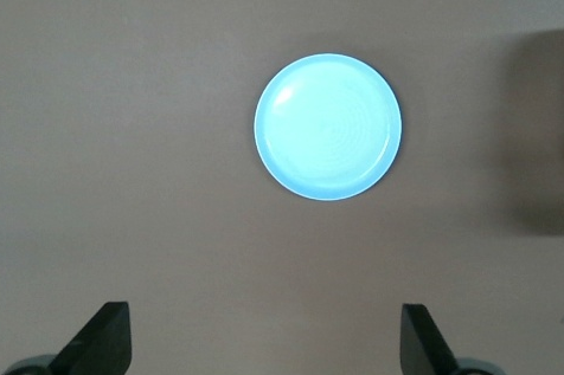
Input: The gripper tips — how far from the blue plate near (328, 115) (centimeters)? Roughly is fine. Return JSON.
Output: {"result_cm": 45}
